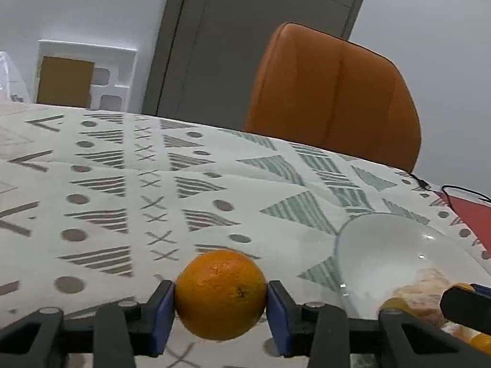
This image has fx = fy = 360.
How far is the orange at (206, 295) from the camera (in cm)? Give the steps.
True span: about 3.4 cm
Opposite edges: (174, 295), (266, 295)
Span in pixels = 266 - 174 = 92 px
Distance from the camera = focal length * true span / span in pixels = 360 * 3.4 / 92 = 13.3 cm
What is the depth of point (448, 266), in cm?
30.7
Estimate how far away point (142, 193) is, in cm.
30.6
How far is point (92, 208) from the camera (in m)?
0.27
